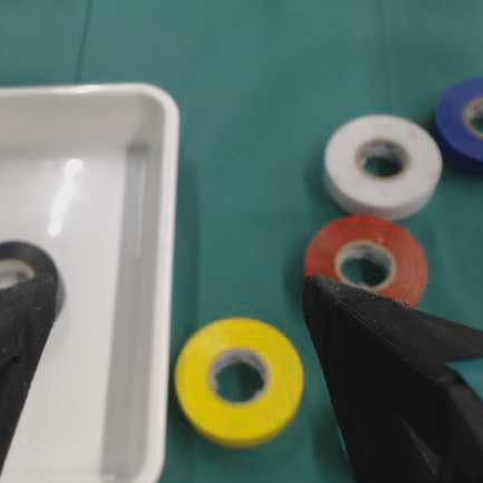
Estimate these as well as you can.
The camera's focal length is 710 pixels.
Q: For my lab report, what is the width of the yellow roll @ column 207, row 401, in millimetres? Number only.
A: 74
